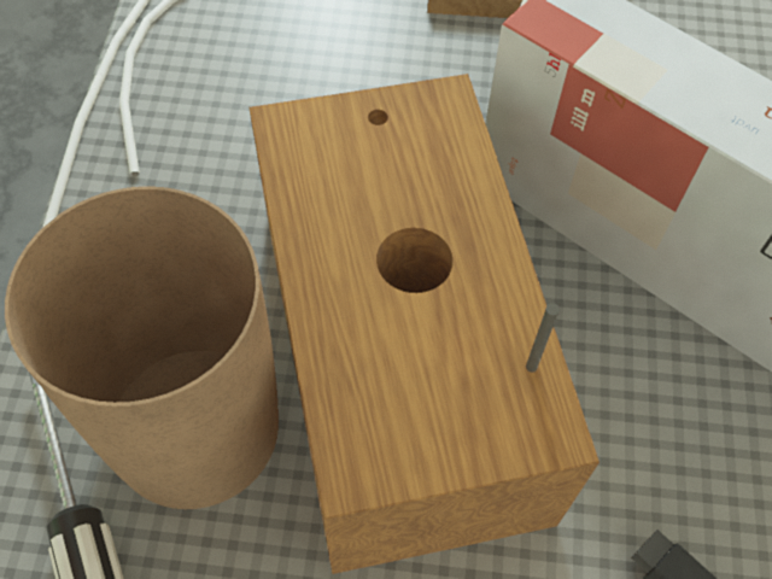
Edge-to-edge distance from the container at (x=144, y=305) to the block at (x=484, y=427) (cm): 0.7
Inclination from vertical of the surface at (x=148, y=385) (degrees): 90
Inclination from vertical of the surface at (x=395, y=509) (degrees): 1
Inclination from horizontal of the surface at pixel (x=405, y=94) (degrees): 0
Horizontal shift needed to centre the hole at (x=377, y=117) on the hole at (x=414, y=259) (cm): 6.9
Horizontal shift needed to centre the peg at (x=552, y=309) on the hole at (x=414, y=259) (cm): 5.9
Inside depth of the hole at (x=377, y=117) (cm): 0.6
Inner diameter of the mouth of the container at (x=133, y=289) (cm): 7.6
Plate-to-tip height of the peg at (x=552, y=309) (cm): 4.3
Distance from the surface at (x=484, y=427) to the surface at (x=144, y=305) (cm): 14.7
